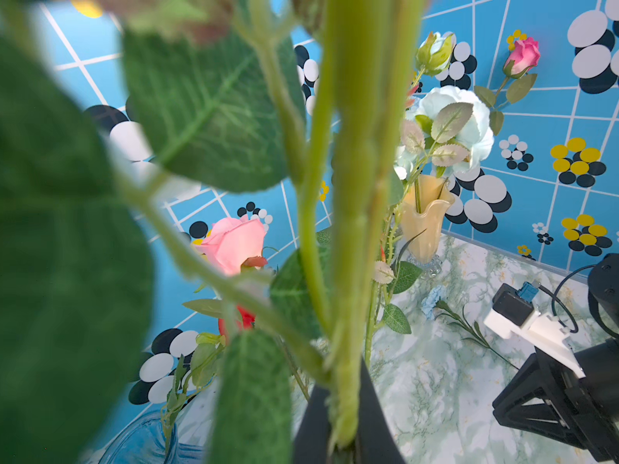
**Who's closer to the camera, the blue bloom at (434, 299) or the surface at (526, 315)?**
surface at (526, 315)

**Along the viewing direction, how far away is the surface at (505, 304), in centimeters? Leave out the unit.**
26.1

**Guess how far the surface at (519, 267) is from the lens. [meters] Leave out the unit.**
0.581

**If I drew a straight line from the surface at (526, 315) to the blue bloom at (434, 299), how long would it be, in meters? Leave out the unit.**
0.299

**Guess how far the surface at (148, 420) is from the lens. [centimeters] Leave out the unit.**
38.4

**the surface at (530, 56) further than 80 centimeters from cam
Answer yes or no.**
No

